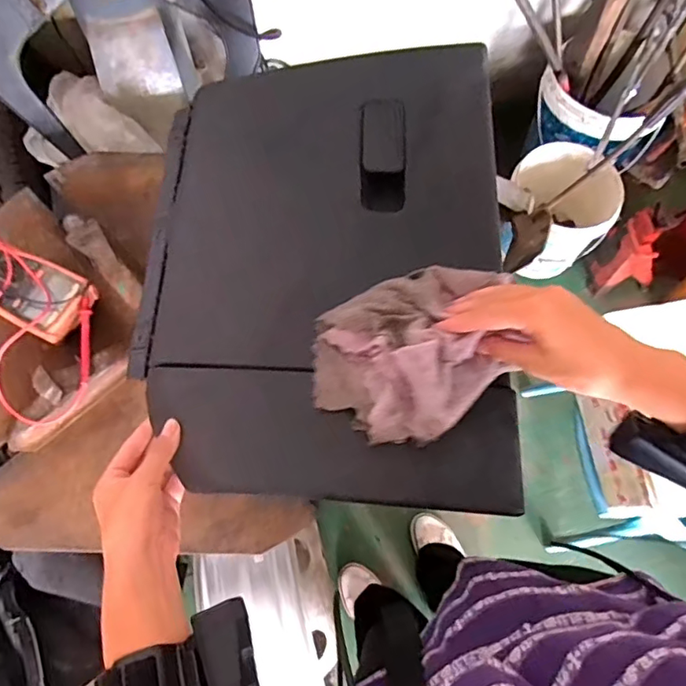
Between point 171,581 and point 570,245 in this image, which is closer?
point 171,581

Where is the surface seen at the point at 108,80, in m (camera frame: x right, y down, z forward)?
(-0.378, -0.423, 0.868)

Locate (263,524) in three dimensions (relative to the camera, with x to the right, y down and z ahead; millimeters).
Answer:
(-91, 210, 617)

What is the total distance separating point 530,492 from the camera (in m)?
1.29

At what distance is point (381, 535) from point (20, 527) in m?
0.79

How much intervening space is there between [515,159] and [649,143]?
334 millimetres

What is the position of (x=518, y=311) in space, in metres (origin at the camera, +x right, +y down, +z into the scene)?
(0.127, -0.022, 0.388)

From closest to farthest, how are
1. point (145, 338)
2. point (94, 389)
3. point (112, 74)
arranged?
point (145, 338)
point (94, 389)
point (112, 74)

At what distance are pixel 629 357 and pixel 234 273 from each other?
34.5cm

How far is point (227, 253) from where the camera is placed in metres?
0.53

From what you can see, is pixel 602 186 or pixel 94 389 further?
pixel 602 186

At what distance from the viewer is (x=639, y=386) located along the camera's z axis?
345 mm

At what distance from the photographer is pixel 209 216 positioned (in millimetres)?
547

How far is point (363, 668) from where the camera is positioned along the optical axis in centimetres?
108.6

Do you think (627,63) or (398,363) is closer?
(398,363)

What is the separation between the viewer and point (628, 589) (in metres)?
0.43

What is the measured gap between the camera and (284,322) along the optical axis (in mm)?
484

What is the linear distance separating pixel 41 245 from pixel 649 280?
1353mm

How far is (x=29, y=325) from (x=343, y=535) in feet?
2.70

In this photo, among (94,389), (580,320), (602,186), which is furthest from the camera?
(602,186)

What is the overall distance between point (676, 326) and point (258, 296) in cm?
79.9

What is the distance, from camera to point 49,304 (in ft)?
2.14

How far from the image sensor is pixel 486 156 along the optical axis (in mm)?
493
